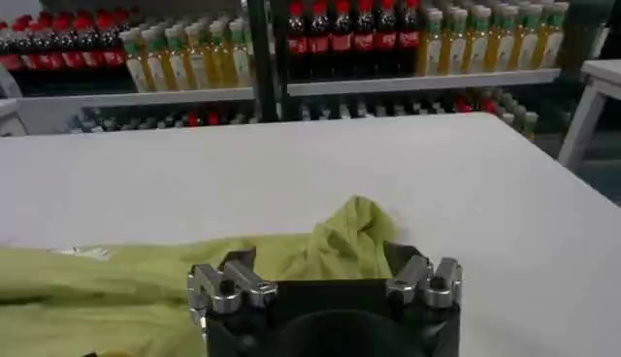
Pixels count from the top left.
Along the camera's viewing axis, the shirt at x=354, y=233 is 32.8 cm out.
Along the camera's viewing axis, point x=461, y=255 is 31.8 cm out.
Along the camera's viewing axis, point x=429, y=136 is 54.7 cm out.
